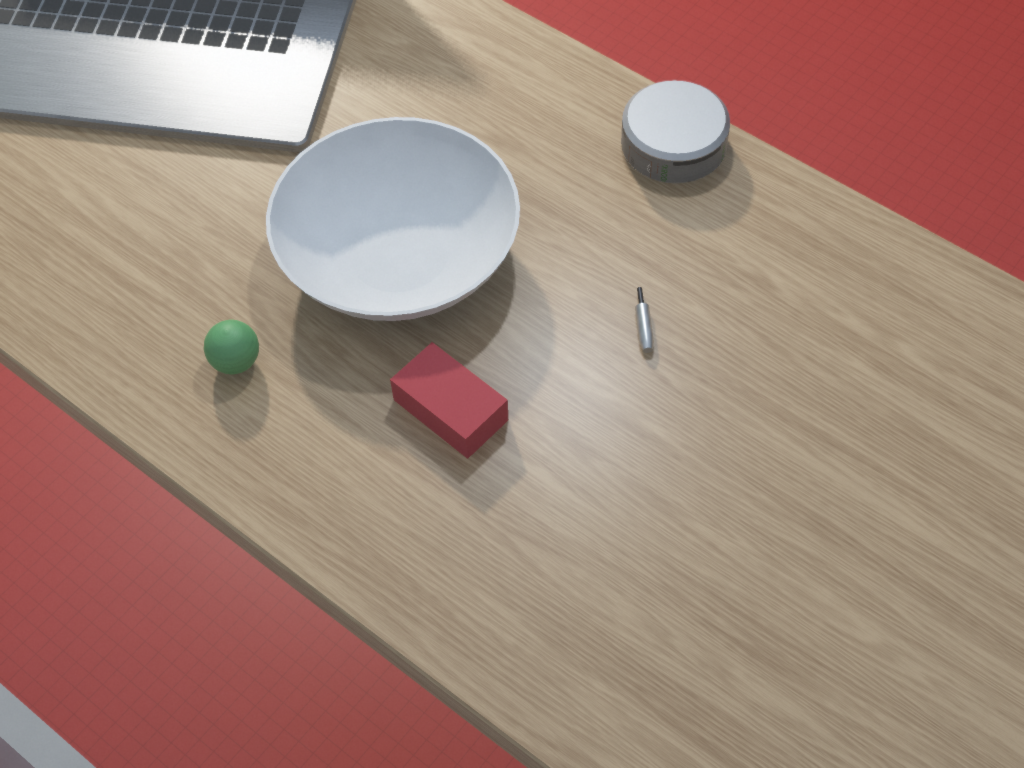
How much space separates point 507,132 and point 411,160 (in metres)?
0.093

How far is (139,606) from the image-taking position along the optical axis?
1898mm

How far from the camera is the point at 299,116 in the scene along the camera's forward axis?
3.952ft

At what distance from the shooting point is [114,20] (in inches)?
50.01

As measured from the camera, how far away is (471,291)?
1060 mm

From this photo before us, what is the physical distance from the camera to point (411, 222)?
1.152m

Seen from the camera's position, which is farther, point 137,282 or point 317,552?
point 137,282

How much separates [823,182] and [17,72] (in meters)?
0.674

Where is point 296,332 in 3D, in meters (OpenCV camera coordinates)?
(-0.161, -0.039, 1.103)

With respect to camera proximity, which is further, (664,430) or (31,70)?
(31,70)

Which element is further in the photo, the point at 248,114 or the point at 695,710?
the point at 248,114

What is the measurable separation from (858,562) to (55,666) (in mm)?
1207

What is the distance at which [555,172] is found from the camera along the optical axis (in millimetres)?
1181

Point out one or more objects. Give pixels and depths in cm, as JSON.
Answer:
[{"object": "block", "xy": [450, 400], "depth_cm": 103.4}, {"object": "ball", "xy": [231, 347], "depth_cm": 105.3}]

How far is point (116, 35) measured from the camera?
4.135 ft

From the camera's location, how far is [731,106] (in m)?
2.339

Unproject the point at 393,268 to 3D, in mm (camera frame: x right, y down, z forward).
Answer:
(-91, -88, 1128)

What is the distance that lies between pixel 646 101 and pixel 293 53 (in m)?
0.304
